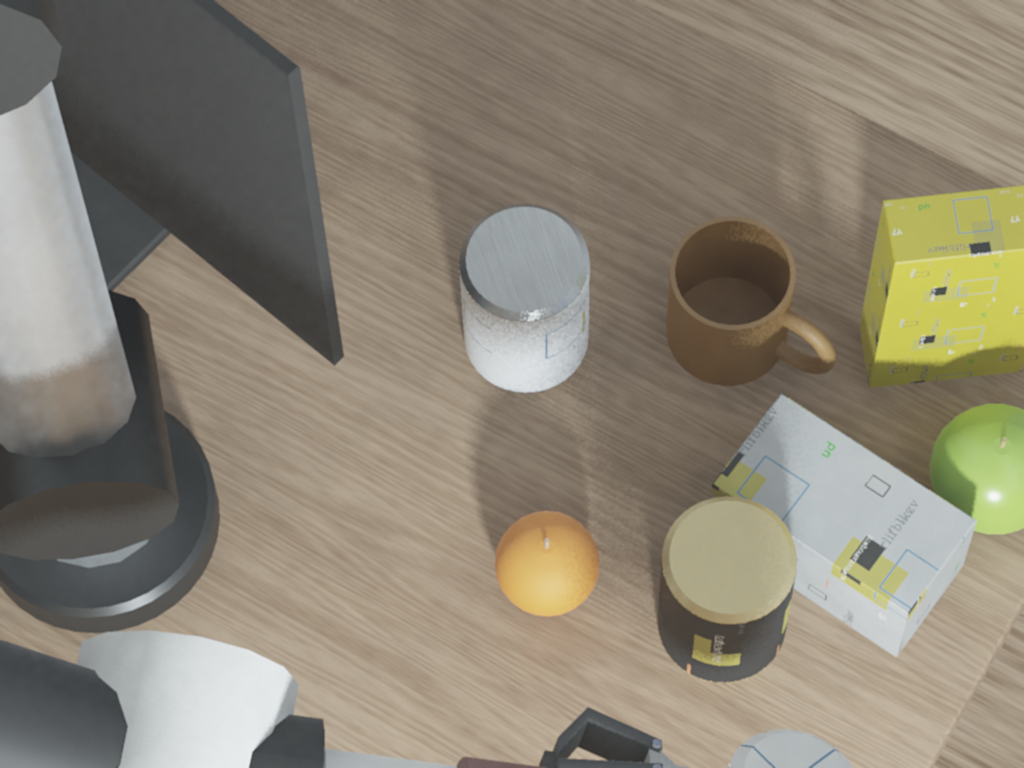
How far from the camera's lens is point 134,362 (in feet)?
5.941

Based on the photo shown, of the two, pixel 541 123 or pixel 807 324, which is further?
pixel 541 123

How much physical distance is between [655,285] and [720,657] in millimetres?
259

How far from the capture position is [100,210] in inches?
80.09

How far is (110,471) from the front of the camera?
176.7 cm

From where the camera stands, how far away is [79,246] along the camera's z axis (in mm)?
1593

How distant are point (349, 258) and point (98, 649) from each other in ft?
1.587

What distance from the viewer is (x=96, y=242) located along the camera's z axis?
2.026 meters

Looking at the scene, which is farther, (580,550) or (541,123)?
(541,123)

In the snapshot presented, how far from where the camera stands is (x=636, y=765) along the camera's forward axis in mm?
1664

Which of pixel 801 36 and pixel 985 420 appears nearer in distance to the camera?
pixel 985 420

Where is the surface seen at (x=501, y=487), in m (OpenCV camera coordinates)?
(-0.006, 0.061, 1.969)

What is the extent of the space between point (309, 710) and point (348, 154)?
35.7 cm

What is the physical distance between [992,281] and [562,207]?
29.7 cm

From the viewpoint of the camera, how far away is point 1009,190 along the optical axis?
6.069 feet

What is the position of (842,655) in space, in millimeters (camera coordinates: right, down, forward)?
(189, 155, 1924)

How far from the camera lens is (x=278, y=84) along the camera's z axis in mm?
1612
